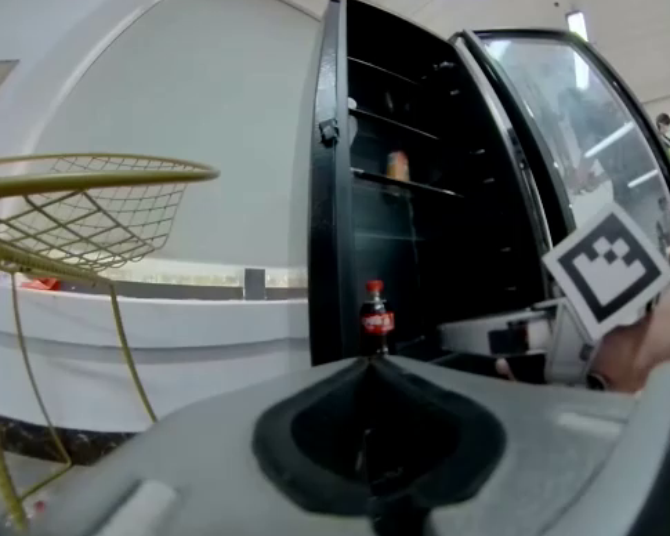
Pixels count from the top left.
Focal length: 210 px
[request] What is the direct line distance between the spot at [416, 260] and the spot at [260, 281]? I need it in inches. Tell me briefly.
[reply] About 20.8 inches, straight-line.
[request] Between the spot at [333, 100] and the spot at [174, 209], which is at greater depth? Tell me briefly.
[reply] The spot at [174, 209] is further.
[request] How far are the spot at [522, 141] and the spot at [333, 100] from each other? I need it in inches. Tell me briefly.
[reply] Estimated: 13.6 inches.
[request] Please report how much more distance separates the camera from the spot at [260, 281] than from the spot at [198, 395]. I need it in inches. Tell me briefly.
[reply] The spot at [260, 281] is farther by 12.2 inches.
[request] I want to know how far the spot at [522, 141] is from the camera. I need it in inches. Tell me briefly.
[reply] I'd say 9.6 inches.
[request] Along the viewing direction, how far away is the spot at [416, 260]? I need it in inches. Tell me briefly.
[reply] Its depth is about 21.1 inches.
[request] What is the distance between the spot at [174, 209] and the spot at [198, 395], measured point to point? I need it in inches. Tell me briefly.
[reply] Best guess: 22.1 inches.
[request] Estimate the camera's range to the spot at [228, 203]. I need it in inches. Tell me briefly.
[reply] 27.5 inches.
